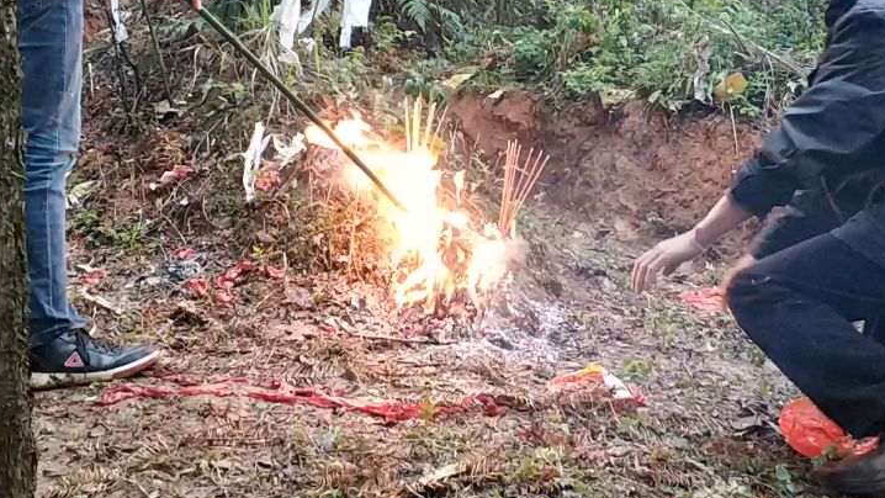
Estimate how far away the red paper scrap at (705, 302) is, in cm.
448.0
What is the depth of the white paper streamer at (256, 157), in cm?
428.5
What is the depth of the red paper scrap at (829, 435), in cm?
270.9
